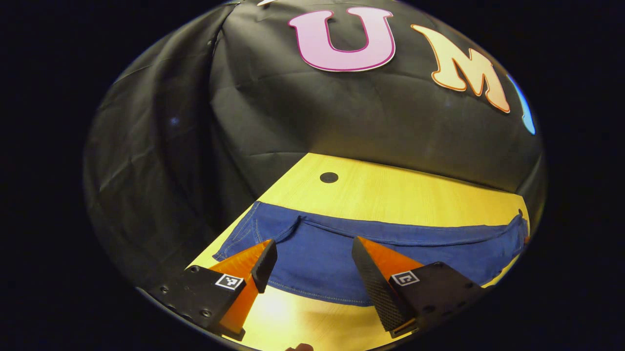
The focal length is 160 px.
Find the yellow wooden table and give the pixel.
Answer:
(391, 190)

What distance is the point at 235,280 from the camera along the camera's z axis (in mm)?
63

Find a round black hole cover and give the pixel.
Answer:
[328, 177]

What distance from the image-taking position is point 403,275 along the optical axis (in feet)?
0.207
